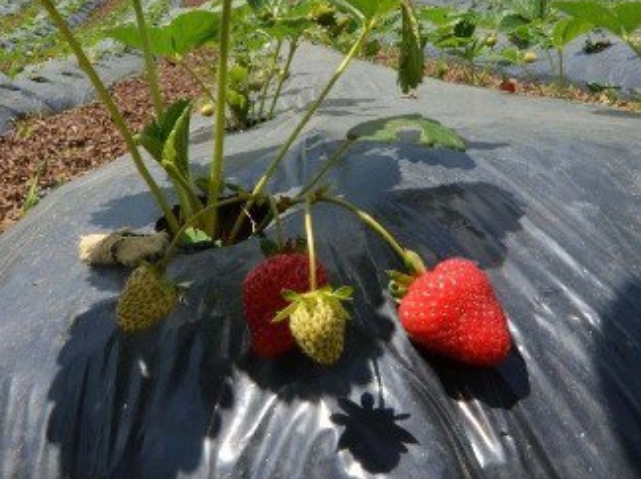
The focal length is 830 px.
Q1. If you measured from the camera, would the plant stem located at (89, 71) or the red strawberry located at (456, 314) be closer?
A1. The red strawberry

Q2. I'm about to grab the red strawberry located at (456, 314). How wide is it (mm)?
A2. 29 millimetres

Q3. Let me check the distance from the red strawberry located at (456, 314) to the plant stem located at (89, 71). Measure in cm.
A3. 15.8 centimetres

